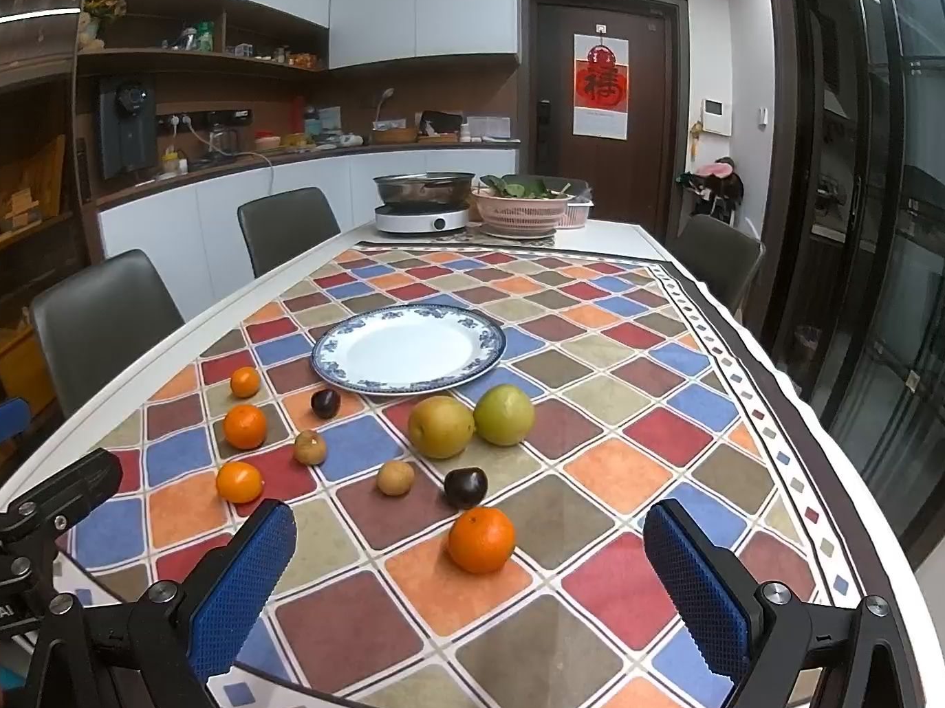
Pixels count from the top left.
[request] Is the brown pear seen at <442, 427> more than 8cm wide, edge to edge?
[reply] no
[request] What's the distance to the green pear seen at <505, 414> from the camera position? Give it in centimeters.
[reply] roughly 32.1cm
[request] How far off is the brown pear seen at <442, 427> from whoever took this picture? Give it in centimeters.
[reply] roughly 30.6cm
